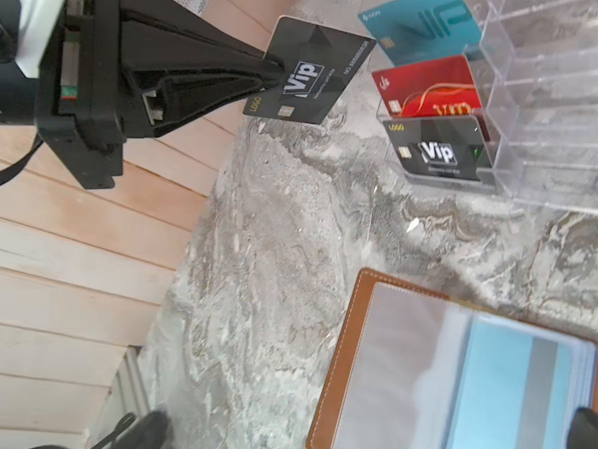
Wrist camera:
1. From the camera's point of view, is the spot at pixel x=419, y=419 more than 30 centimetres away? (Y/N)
N
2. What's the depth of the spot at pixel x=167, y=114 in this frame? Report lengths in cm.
23
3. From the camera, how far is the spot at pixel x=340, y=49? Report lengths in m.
0.21
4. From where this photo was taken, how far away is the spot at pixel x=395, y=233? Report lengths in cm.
31
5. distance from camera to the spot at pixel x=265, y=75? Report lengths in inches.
9
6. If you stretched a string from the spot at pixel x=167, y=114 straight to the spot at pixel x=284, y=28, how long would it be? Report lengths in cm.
8
